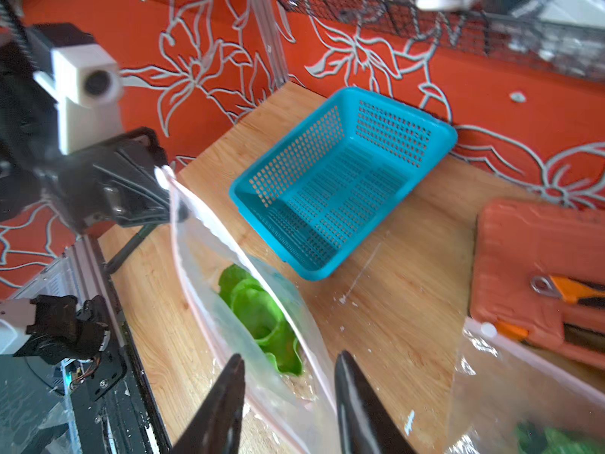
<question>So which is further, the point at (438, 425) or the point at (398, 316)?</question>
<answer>The point at (398, 316).</answer>
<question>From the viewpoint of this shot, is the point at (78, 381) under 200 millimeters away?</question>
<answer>Nope.</answer>
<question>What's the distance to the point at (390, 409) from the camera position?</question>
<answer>368 millimeters.</answer>
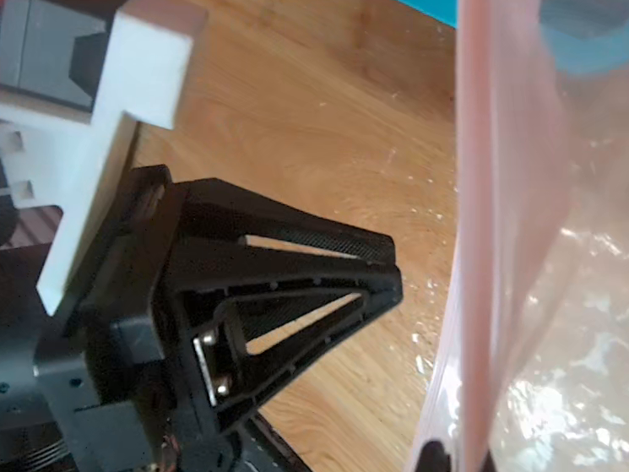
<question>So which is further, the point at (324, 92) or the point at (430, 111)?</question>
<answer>The point at (324, 92).</answer>
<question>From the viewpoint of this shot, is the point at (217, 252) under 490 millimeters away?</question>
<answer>Yep.</answer>
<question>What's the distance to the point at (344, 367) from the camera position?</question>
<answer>431 millimeters.</answer>
